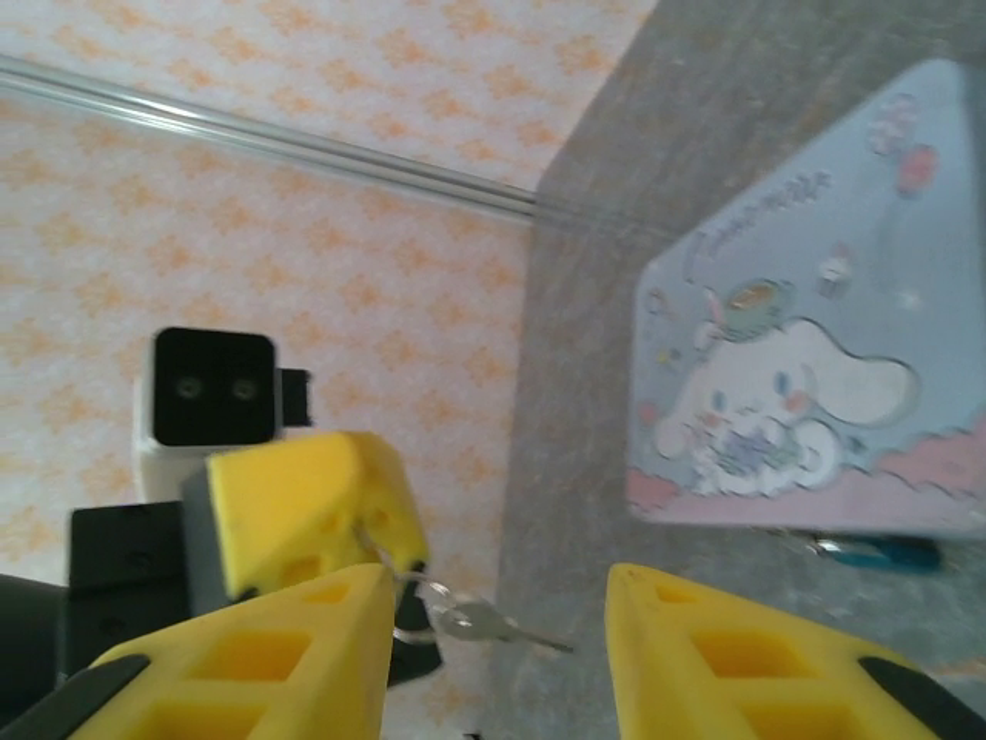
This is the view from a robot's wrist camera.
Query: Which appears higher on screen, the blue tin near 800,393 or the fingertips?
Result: In the image, the blue tin near 800,393 appears higher than the fingertips.
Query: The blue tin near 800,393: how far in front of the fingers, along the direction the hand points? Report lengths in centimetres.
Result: 10.0 cm along the approach axis.
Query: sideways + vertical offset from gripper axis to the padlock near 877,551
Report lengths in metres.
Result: The alignment correction needed for the padlock near 877,551 in the gripper's own frame is 0.131 m to the right and 0.077 m down.
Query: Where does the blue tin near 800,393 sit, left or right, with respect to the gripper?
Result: I'd say right.
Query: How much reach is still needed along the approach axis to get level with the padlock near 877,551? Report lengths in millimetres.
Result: About 90 mm.
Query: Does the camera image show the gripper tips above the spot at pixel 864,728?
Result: Yes.
